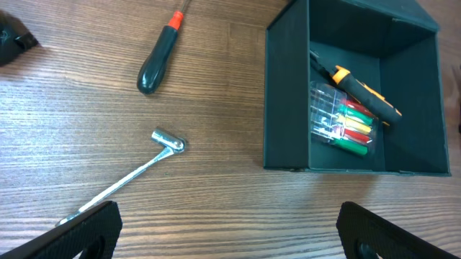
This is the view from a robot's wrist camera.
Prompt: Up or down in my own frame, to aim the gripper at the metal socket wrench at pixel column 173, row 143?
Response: Down.

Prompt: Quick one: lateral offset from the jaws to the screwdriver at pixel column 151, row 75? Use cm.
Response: Left: 7.7 centimeters.

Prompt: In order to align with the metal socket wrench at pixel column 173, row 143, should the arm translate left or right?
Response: Left.

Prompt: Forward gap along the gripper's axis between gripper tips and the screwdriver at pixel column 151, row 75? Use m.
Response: Approximately 0.156 meters.

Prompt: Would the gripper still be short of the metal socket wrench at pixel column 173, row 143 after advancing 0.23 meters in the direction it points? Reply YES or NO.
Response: NO.

